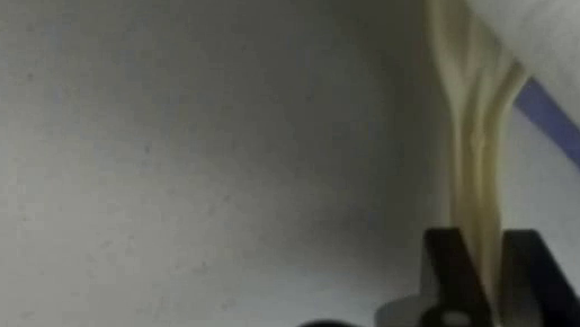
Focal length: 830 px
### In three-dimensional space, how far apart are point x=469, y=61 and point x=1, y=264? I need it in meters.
Close to 0.106 metres.

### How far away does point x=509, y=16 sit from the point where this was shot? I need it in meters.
About 0.124 metres.

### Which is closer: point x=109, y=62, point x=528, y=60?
The nearer one is point x=528, y=60.

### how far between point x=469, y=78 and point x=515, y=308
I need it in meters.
The distance is about 0.047 metres.

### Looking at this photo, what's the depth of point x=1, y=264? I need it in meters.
About 0.176 metres from the camera.

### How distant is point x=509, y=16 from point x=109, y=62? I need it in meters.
approx 0.086 metres

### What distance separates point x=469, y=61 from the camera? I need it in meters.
I'd estimate 0.167 metres.

